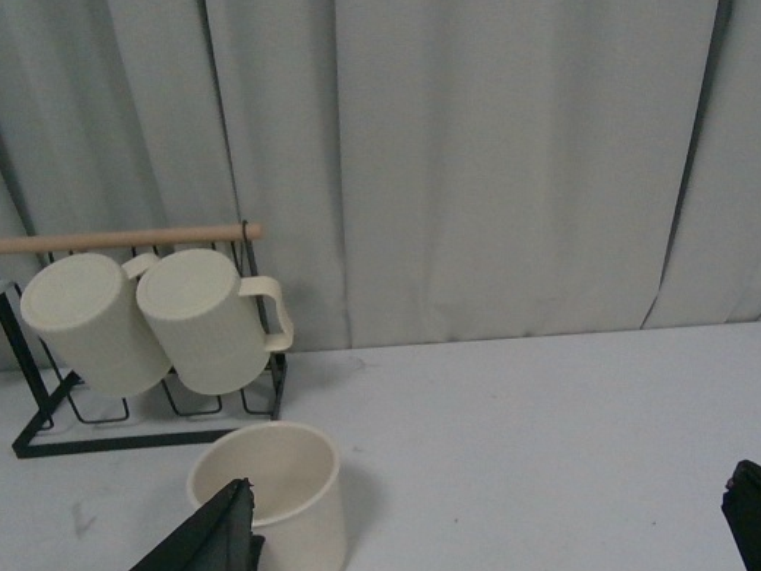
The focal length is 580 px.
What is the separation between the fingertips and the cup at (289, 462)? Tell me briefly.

33.9 cm away.

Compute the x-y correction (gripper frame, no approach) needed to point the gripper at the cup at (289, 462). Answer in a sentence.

Move the gripper 10.1 cm left and 20.9 cm down.

